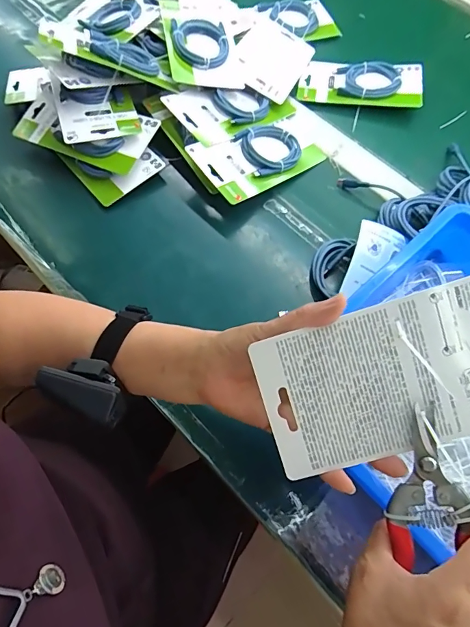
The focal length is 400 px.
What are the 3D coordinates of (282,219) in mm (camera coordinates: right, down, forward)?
(59, -119, 539)

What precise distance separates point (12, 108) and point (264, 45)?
386mm

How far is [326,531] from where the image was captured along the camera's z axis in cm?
36.8

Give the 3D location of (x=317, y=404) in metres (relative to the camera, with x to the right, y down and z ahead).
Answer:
(0.054, 0.062, 0.266)

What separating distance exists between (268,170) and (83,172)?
24.4 centimetres

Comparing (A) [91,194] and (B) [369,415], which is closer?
(B) [369,415]

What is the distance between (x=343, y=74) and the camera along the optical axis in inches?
26.31

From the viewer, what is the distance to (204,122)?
0.563 m

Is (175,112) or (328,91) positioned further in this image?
(328,91)

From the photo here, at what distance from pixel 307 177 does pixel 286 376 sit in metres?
0.388

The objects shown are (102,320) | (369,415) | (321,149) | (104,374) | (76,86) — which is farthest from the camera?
(321,149)

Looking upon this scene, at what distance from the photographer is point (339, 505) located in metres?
0.379

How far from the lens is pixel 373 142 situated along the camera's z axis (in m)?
0.642

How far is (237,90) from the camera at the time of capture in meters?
0.591

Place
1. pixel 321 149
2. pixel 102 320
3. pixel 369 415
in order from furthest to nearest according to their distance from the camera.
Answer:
pixel 321 149 > pixel 102 320 > pixel 369 415

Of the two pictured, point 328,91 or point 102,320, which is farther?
point 328,91

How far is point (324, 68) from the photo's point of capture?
0.682 meters

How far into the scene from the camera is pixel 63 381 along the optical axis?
29.4cm

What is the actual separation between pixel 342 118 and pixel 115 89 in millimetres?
332

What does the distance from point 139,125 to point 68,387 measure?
0.400 metres

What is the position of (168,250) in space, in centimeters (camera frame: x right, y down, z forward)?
(-8.5, -7.8, 50.9)

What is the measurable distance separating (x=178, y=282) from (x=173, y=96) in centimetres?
25.9

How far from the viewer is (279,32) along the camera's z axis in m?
0.691
